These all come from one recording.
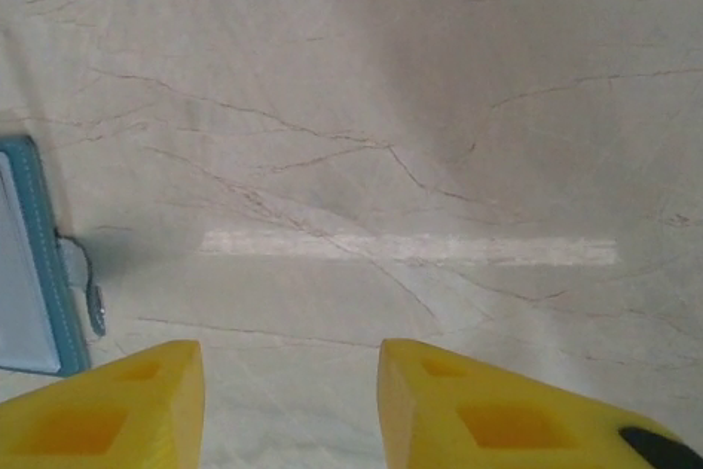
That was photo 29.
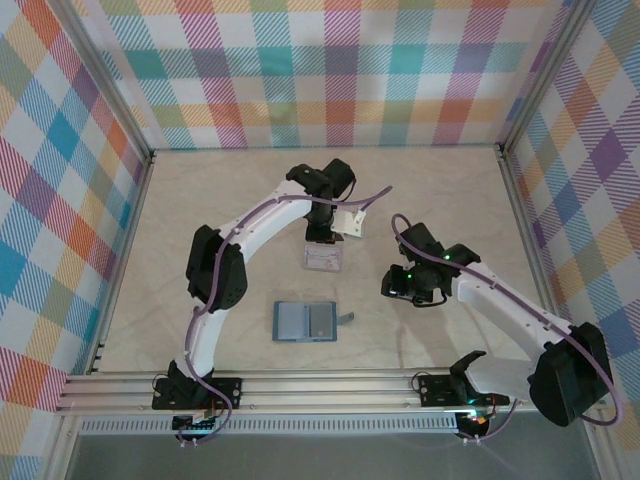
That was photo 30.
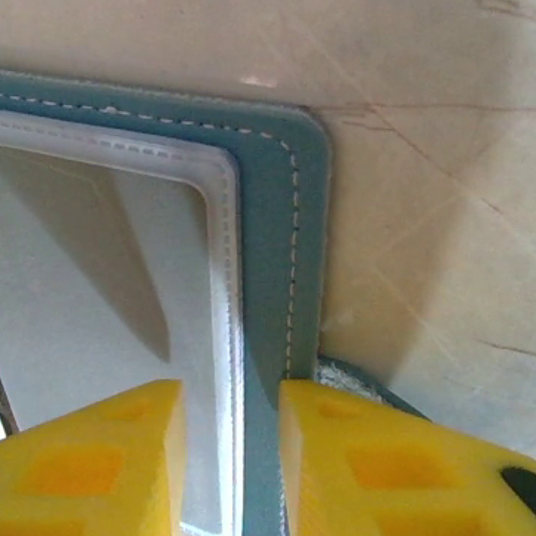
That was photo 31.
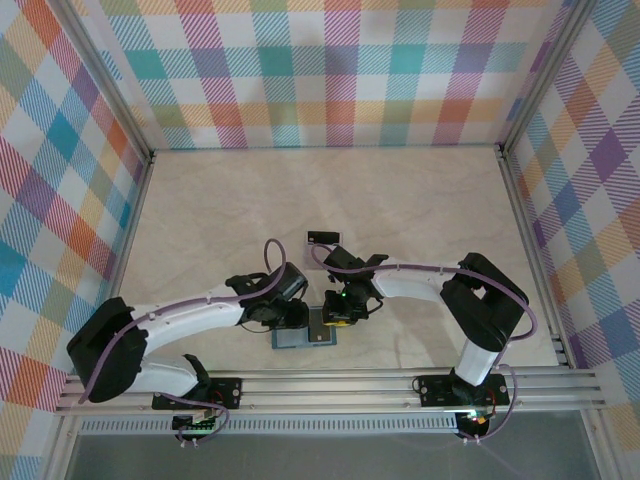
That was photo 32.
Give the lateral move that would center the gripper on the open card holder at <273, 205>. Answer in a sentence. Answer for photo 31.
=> The lateral move that lines the hand up with the open card holder at <273, 205> is 0.5 centimetres to the right.
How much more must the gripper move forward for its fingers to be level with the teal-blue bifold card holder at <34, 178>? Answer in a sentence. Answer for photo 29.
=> Looking down the gripper's axis, the fingertips are behind the teal-blue bifold card holder at <34, 178> by 12.4 centimetres.
